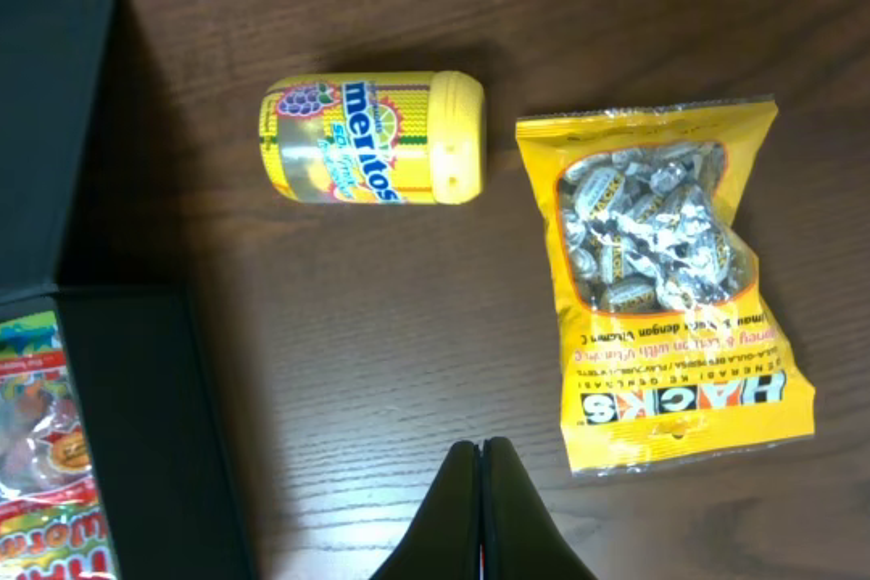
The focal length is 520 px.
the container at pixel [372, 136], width 53 mm
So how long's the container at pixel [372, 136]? 93 mm
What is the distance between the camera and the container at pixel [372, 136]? 211 mm
